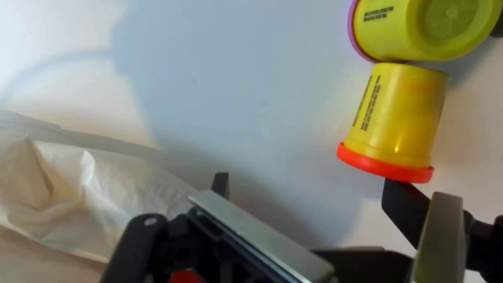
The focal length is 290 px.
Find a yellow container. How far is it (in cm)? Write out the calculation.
Location: (386, 146)
Edges: (382, 175), (405, 65)
Apparent size = √((405 − 382)² + (175 − 65)²) = 112 px
True size ≈ 5.6 cm
Depth = focal length × true size / apparent size = 290 × 5.6 / 112 = 14.5 cm
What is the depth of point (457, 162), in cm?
19.6
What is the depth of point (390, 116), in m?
0.147
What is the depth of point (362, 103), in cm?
16.5
